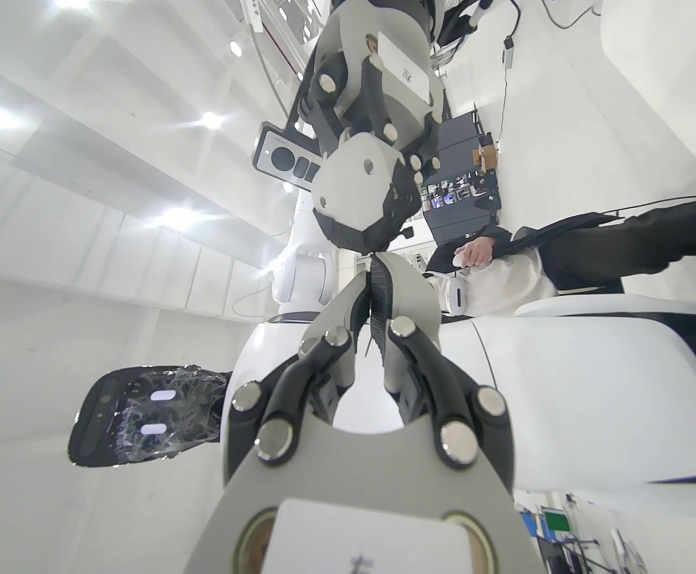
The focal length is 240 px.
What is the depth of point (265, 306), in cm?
533.3
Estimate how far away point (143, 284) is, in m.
3.89
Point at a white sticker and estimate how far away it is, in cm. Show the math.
Location: (315, 537)
Endpoints: (272, 536), (467, 536)
Size in the image = 467 - 272 = 195 px
Real size ≈ 3.6 cm
Distance from the camera = focal length × real size / size in the image = 240 × 3.6 / 195 = 4.4 cm
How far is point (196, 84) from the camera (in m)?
4.11
